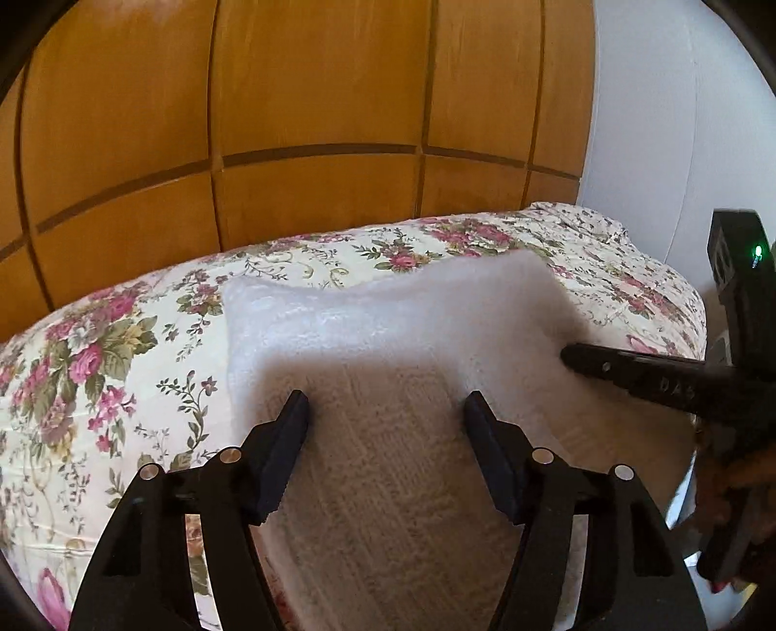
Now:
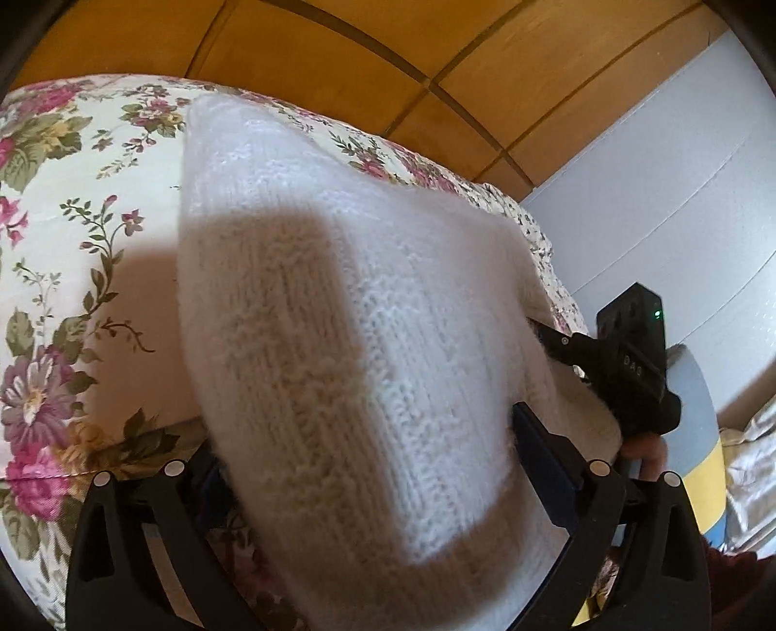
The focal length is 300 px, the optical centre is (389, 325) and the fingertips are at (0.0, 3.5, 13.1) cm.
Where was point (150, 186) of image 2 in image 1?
[215, 357]
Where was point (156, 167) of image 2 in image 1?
[216, 341]
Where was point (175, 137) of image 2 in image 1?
[223, 313]
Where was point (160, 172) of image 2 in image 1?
[219, 344]
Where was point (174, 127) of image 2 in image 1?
[220, 305]
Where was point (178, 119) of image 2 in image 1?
[221, 296]
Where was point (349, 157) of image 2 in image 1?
[375, 261]
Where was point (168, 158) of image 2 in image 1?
[222, 332]
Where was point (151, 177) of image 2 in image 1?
[214, 350]
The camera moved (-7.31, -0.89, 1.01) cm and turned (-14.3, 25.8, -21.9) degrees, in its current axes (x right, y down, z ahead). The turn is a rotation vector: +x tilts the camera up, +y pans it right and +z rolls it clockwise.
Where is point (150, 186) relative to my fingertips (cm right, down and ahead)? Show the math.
In image 1: (215, 357)
Lens distortion: too large to triangulate
Depth ≈ 11.4 cm
Right of the camera ≈ -13.4 cm
Down from the camera ≈ -7.8 cm
Offset = (right, down, depth) - fingertips = (-13.4, -7.8, 11.4) - (0.0, 3.5, 13.1) = (-13.4, -11.3, -1.7) cm
Between the fingers? no
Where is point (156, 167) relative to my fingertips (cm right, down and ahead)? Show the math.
In image 1: (216, 341)
Lens distortion: too large to triangulate
Depth ≈ 12.0 cm
Right of the camera ≈ -14.1 cm
Down from the camera ≈ -9.5 cm
Offset = (right, down, depth) - fingertips = (-14.1, -9.5, 12.0) - (0.0, 3.5, 13.1) = (-14.1, -13.0, -1.1) cm
Between the fingers? no
